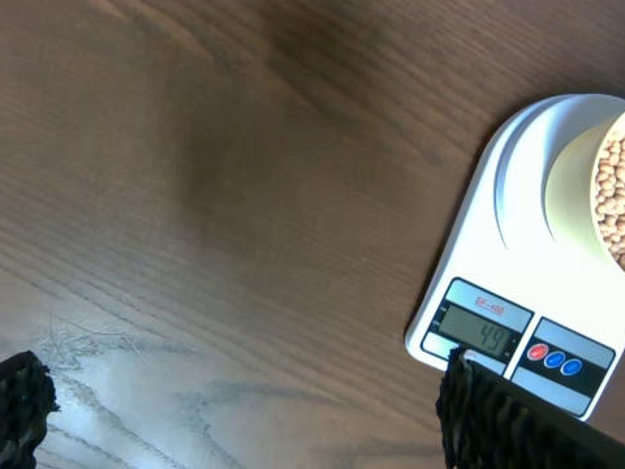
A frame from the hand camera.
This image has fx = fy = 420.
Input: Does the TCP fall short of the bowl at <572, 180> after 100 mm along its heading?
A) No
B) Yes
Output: B
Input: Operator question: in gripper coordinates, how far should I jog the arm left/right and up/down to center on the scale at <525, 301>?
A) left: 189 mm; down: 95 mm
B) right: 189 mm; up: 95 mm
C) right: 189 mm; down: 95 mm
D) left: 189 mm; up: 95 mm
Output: C
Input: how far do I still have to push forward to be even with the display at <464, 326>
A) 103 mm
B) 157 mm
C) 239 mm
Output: B
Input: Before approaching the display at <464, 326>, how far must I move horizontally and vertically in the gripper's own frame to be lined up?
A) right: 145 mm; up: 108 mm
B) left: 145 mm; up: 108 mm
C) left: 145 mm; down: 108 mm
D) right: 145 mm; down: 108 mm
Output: D
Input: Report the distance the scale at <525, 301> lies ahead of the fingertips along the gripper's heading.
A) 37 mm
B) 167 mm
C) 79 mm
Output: B
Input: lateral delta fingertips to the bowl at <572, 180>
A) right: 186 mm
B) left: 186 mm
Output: A
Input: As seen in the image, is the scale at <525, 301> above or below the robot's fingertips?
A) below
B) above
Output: B
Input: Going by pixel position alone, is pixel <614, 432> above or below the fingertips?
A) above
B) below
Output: B
